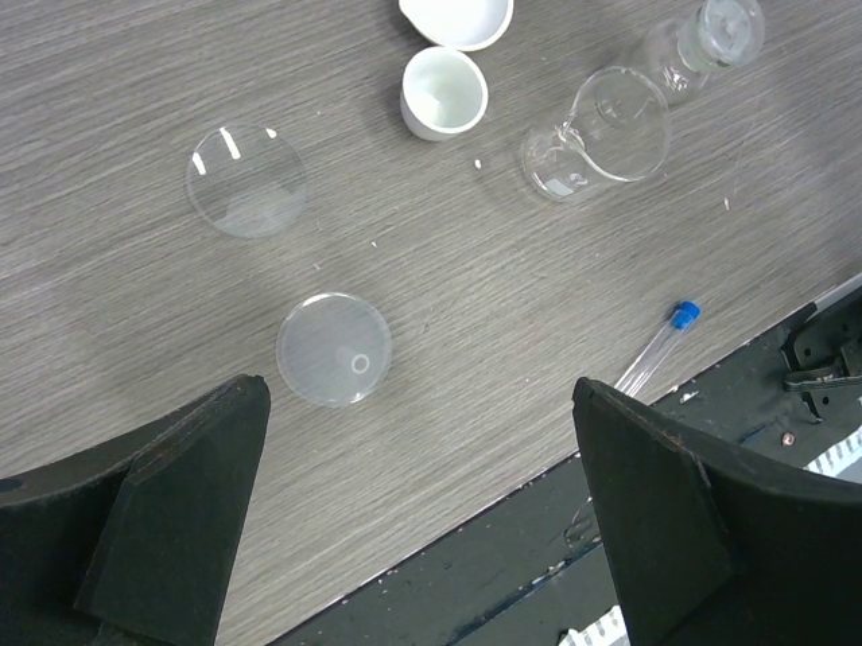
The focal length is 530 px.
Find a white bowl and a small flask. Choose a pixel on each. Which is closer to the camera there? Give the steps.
White bowl: pixel (468, 26), depth ≈ 29.8 cm
Small flask: pixel (719, 37), depth ≈ 25.6 cm
Compare the depths: 25.6 < 29.8
Answer: small flask
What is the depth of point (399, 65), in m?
0.303
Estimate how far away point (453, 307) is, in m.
0.315
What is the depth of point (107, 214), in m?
0.264
